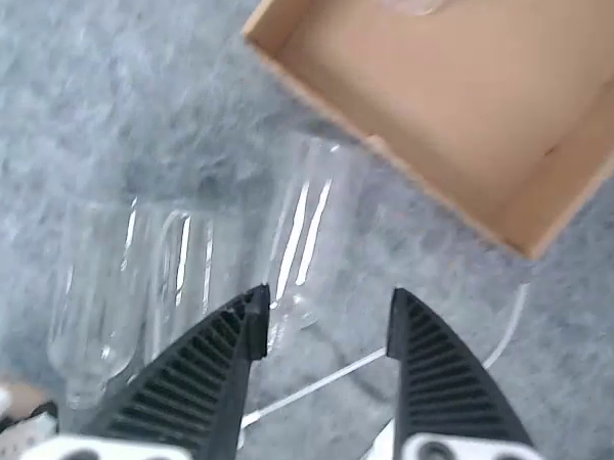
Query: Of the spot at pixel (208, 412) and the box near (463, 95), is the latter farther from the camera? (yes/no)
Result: yes
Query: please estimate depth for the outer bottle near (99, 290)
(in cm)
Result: 25.6
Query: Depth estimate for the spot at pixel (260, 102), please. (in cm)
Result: 24.8
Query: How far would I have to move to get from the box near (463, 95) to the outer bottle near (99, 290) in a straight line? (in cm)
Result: 22.3
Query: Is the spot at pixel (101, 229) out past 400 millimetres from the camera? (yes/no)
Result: no
